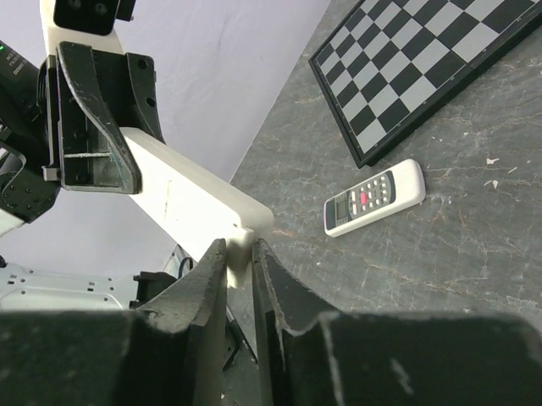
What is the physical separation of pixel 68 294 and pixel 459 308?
48.1cm

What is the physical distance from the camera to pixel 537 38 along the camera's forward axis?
0.375 meters

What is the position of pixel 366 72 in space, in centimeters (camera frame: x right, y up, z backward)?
(13.5, 18.7, -53.4)

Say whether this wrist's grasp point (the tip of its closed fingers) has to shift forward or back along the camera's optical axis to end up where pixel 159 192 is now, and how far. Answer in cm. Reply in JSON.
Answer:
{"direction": "forward", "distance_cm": 4.0}

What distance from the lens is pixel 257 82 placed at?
0.830 m

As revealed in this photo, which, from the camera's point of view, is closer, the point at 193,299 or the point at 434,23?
the point at 193,299

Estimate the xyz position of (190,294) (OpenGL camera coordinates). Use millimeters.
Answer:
(-19, -22, -87)

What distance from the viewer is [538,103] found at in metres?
0.348

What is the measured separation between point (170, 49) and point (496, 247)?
2.198 ft

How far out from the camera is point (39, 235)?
2.429ft

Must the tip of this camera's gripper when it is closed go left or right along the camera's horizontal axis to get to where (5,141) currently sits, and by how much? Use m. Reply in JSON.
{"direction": "left", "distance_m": 0.225}

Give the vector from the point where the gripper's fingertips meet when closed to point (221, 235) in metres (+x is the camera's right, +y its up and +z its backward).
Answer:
(-0.008, 0.004, -0.004)

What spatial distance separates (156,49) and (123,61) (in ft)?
1.683

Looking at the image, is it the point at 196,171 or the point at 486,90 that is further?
the point at 486,90

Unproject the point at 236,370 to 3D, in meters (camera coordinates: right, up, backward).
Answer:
(-0.051, -0.244, -0.526)

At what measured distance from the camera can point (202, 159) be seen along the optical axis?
2.756 ft

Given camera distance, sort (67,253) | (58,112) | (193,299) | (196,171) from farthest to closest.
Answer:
(67,253) → (58,112) → (196,171) → (193,299)

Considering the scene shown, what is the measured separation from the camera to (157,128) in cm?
24.6

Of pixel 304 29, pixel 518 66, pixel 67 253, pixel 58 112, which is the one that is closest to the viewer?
pixel 58 112

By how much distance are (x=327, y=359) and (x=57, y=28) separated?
29.9cm

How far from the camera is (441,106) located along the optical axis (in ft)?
1.403

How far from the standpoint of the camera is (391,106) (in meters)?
0.466

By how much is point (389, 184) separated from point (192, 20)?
55.0cm

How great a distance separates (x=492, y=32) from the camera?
39.2 cm

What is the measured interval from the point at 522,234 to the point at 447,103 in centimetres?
17.8

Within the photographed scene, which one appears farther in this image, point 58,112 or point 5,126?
point 5,126

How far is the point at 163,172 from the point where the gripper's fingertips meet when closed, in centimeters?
6.5
